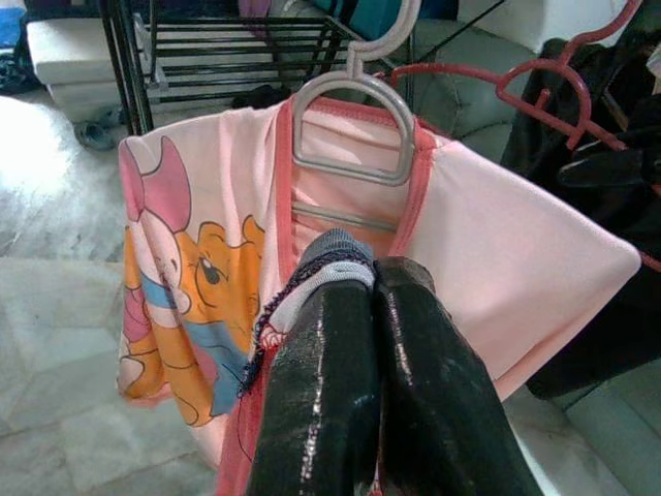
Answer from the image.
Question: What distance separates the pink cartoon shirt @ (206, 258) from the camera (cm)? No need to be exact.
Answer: It's about 37 centimeters away.

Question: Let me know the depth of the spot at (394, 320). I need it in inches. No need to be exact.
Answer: Roughly 3 inches.

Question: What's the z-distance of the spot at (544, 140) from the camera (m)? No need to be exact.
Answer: It's about 0.48 meters away.

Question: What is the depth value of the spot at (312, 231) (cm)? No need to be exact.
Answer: 32 centimeters or so.

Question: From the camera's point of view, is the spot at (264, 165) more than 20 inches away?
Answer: no

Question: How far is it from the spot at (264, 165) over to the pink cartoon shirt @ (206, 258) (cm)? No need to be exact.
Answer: Approximately 12 centimeters.

